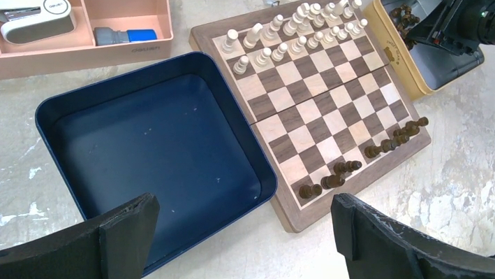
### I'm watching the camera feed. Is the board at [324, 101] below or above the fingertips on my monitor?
Above.

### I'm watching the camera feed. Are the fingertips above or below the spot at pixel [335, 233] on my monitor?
Above.

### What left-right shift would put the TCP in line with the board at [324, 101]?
9.2 cm to the right.

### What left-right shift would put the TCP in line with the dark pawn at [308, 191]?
6.1 cm to the right.

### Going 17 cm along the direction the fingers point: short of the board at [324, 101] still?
Yes.

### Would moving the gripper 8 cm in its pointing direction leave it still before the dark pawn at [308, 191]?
Yes.

